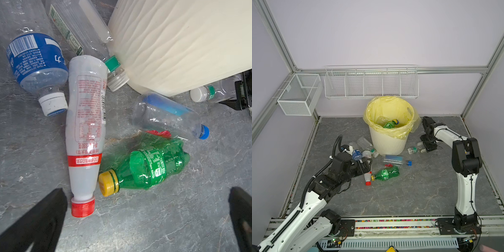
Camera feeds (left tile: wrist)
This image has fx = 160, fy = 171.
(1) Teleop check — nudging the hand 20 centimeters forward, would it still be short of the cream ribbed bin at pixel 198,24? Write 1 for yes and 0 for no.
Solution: 0
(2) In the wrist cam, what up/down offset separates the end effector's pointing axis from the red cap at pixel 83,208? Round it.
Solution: Down by 12 centimeters.
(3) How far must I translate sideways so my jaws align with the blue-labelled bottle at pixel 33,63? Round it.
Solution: Left by 13 centimeters.
